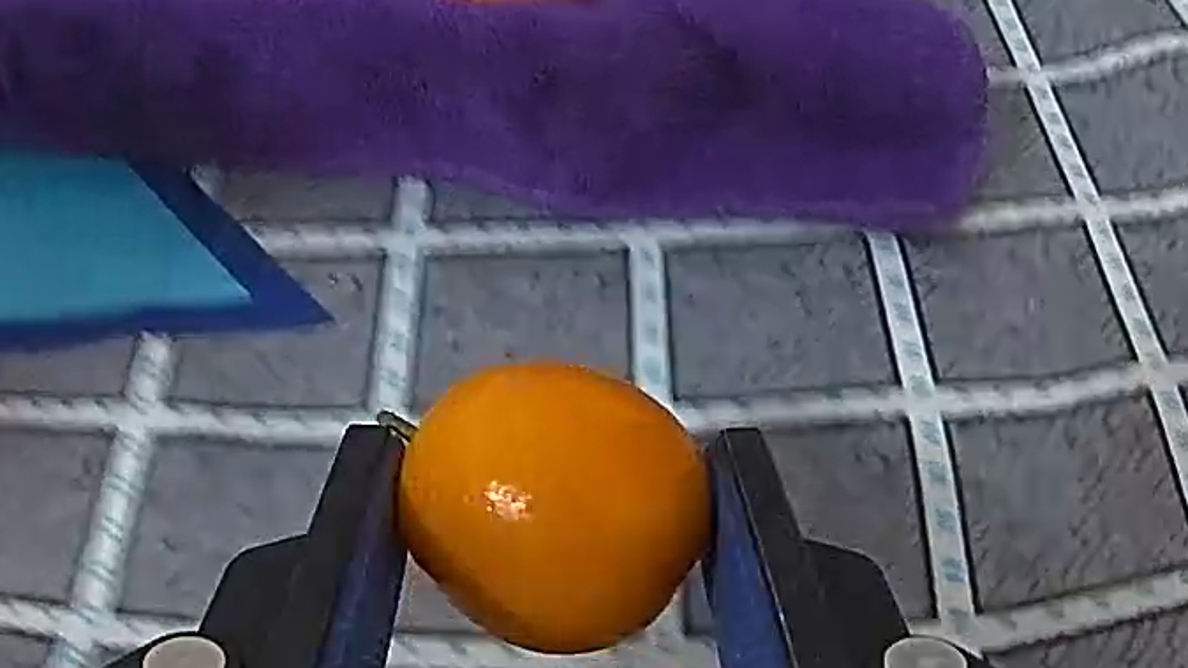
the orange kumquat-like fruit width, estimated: 3.2 centimeters
